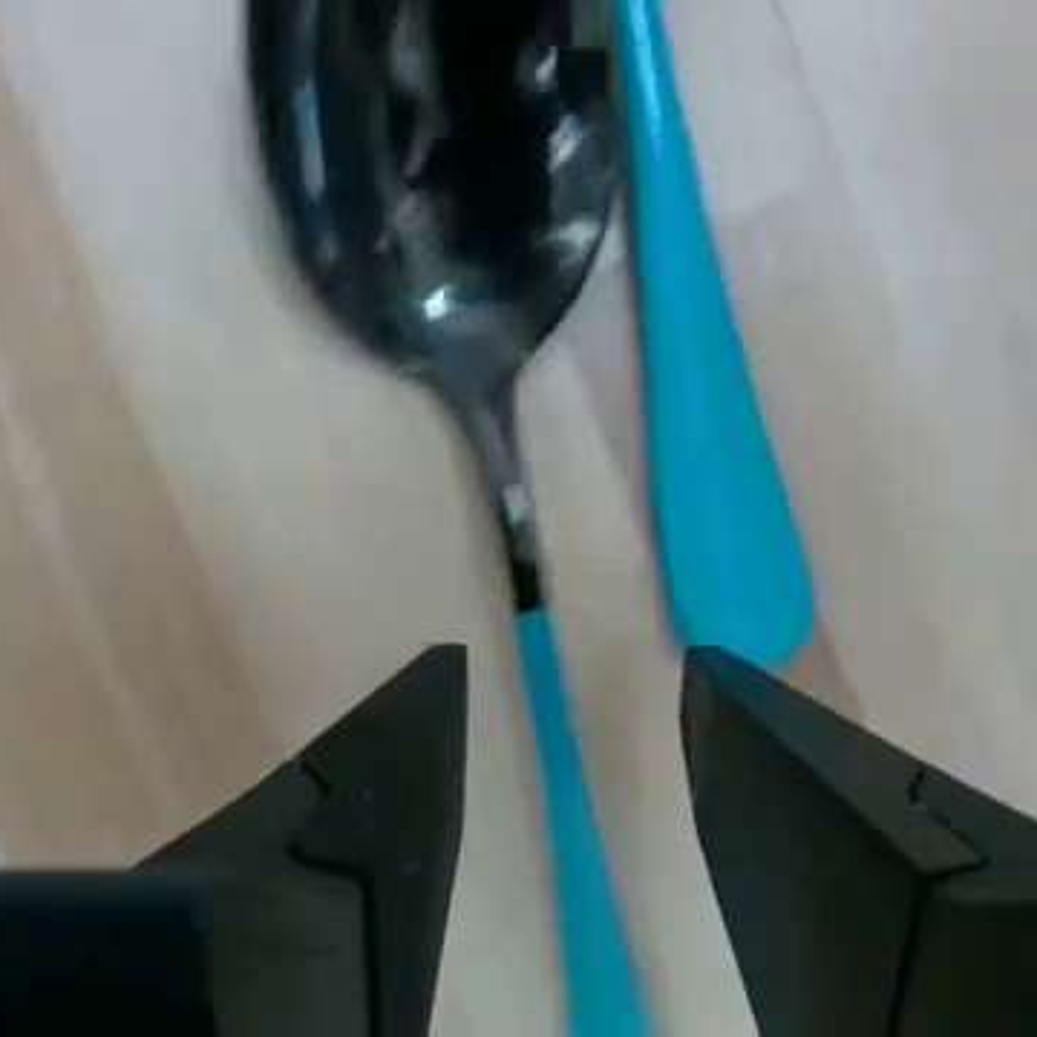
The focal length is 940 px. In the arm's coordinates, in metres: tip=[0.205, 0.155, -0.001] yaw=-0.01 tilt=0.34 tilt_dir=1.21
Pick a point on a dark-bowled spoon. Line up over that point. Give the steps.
Dark-bowled spoon: pixel (436, 99)
Spot straight below the gripper: (558, 663)
Offset right in the picture ~ -0.017 m
Offset up in the picture ~ 0.068 m
Picture right, in the arm's axes = (cos(yaw), sin(yaw)) = (cos(-0.01), sin(-0.01)) = (1.000, -0.010)
Picture up, in the arm's axes = (-sin(yaw), cos(yaw)) = (0.010, 1.000)
Move = offset right * picture right + offset up * picture up = -0.017 * (1.000, -0.010) + 0.068 * (0.010, 1.000) = (-0.016, 0.068) m
Target = tip + move = (0.205, 0.155) + (-0.016, 0.068) = (0.189, 0.223) m
Distance to move = sqrt((-0.016)**2 + 0.068**2) = 0.070 m
Already lined up (within 0.02 m)? 0.070 >= 0.02, so no
